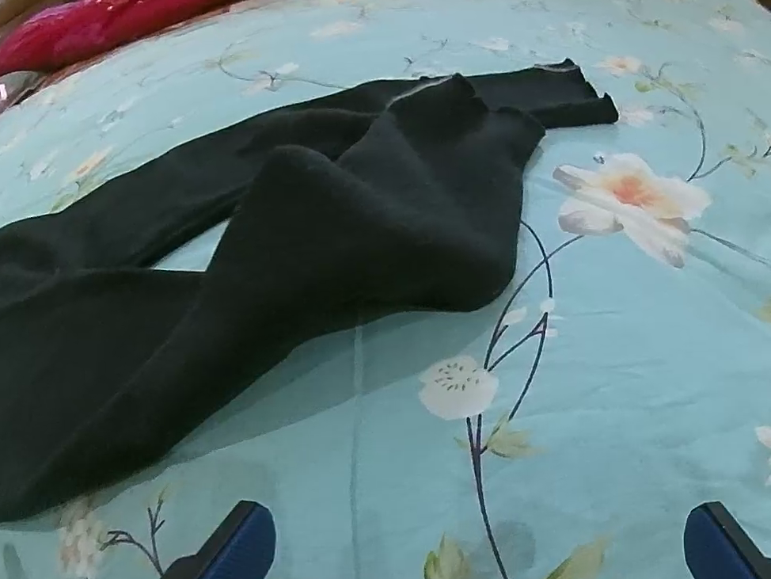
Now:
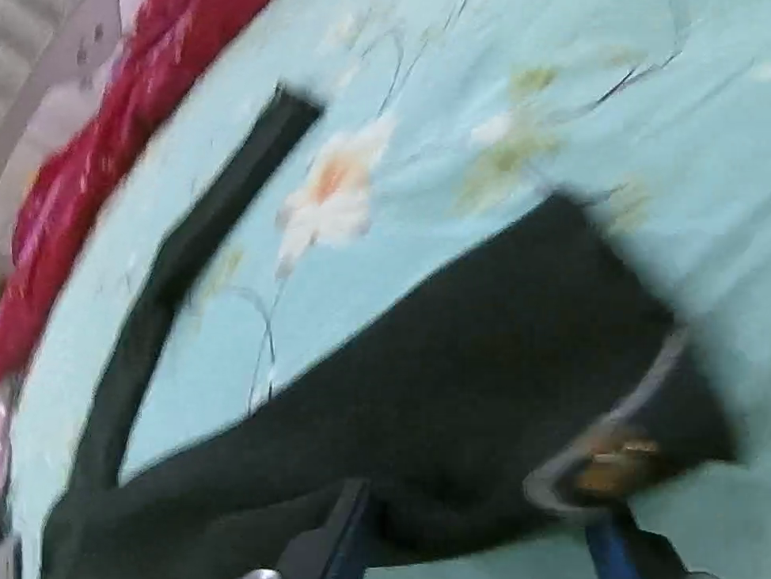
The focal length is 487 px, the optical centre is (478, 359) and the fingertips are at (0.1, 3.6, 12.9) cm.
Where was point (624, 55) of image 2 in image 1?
out of view
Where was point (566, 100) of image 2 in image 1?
out of view
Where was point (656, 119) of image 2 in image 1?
out of view
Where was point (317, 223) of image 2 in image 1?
[619, 217]
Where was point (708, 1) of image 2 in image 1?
out of view
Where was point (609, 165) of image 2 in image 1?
out of view
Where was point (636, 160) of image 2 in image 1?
out of view
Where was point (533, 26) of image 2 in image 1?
out of view
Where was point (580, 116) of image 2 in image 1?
out of view
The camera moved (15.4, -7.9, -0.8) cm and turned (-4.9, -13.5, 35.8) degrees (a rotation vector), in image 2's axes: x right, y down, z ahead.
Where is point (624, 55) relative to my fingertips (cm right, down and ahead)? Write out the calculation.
Match in image 1: out of view, so can't triangulate
Depth ≈ 16.7 cm
Right of the camera ≈ 6.0 cm
Down from the camera ≈ -12.6 cm
Offset = (right, down, depth) - fingertips = (6.0, -12.6, 16.7) - (0.1, 3.6, 12.9) = (5.9, -16.2, 3.8) cm
Would the fingertips close on that exact spot? no
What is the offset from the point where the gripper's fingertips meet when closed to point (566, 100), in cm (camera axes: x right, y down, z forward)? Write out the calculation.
Match in image 1: out of view, so can't triangulate
Depth ≈ 17.7 cm
Right of the camera ≈ 3.6 cm
Down from the camera ≈ -10.6 cm
Offset = (right, down, depth) - fingertips = (3.6, -10.6, 17.7) - (0.1, 3.6, 12.9) = (3.5, -14.2, 4.8) cm
Would the fingertips close on that exact spot? no
